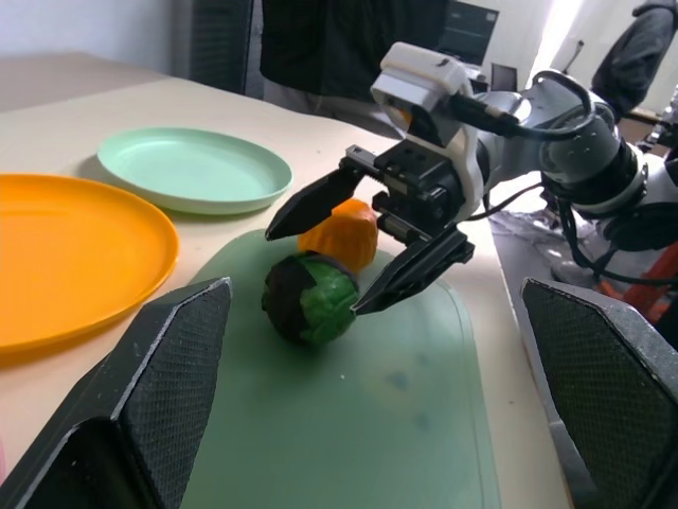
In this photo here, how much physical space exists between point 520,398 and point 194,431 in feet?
0.839

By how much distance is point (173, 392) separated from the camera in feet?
0.226

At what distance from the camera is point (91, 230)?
1.041 feet

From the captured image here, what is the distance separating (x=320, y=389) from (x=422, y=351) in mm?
85

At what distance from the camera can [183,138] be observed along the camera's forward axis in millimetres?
504

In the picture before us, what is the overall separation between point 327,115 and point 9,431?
2.817ft

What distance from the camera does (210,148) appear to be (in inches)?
20.07

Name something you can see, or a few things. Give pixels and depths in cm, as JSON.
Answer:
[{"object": "green-and-black ball", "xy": [308, 300], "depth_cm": 23.5}, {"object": "orange fruit", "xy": [344, 233], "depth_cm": 31.5}]

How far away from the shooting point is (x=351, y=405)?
0.236 meters

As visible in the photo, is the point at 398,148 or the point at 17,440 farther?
the point at 398,148

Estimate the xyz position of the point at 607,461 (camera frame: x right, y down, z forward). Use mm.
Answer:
(45, 35, 70)

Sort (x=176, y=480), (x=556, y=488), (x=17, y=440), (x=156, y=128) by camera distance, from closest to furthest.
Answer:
1. (x=176, y=480)
2. (x=17, y=440)
3. (x=556, y=488)
4. (x=156, y=128)

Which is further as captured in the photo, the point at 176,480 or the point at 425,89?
the point at 425,89

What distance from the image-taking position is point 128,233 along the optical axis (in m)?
0.323

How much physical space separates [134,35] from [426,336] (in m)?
1.027

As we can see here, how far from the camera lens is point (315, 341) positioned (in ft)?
0.812

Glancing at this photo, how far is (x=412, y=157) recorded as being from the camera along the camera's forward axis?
24.6 cm

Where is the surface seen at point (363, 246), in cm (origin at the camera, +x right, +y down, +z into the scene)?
(1.9, -0.7, 32.5)
